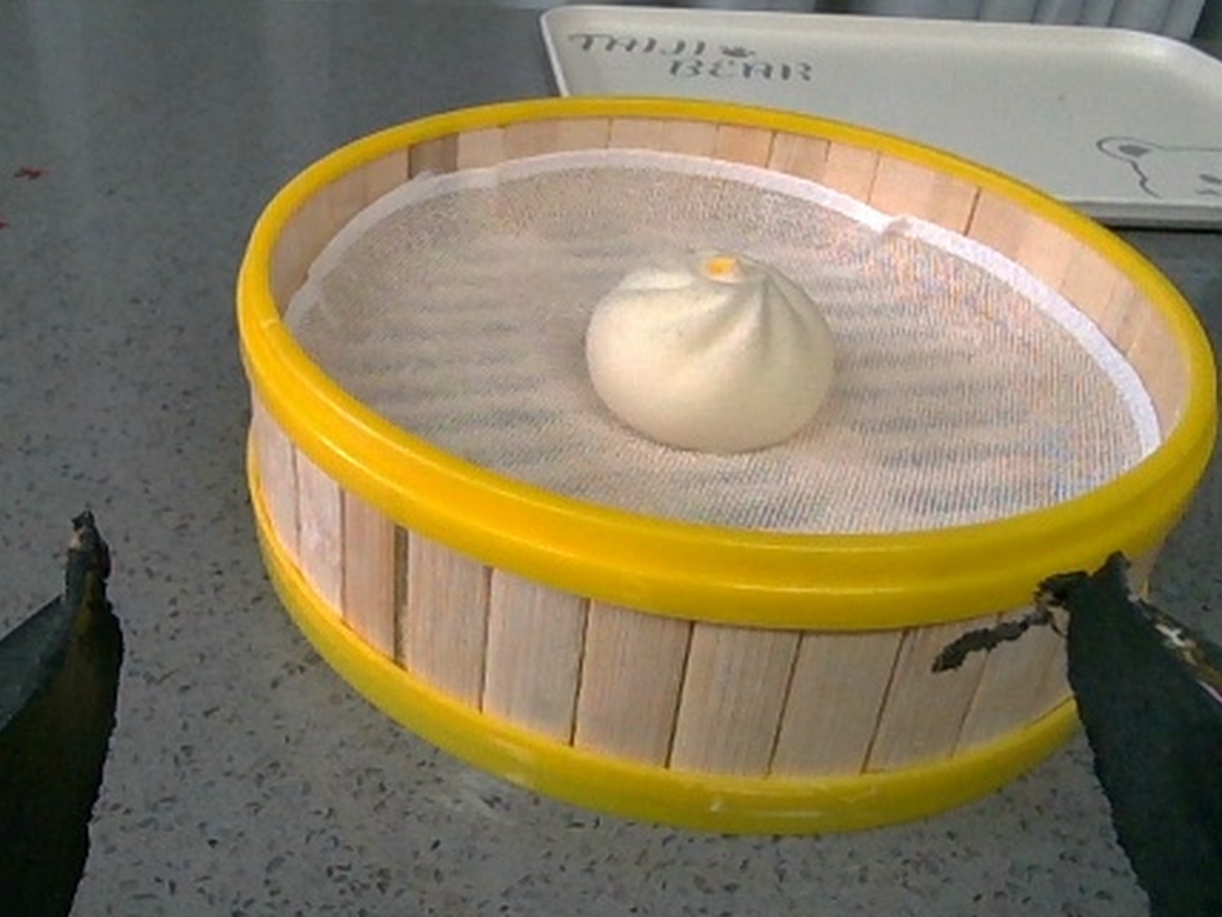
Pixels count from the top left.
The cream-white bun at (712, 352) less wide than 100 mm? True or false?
True
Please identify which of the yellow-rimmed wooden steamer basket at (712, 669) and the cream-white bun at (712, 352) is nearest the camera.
The yellow-rimmed wooden steamer basket is nearer.
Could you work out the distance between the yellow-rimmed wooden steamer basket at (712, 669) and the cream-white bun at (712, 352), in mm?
86 mm
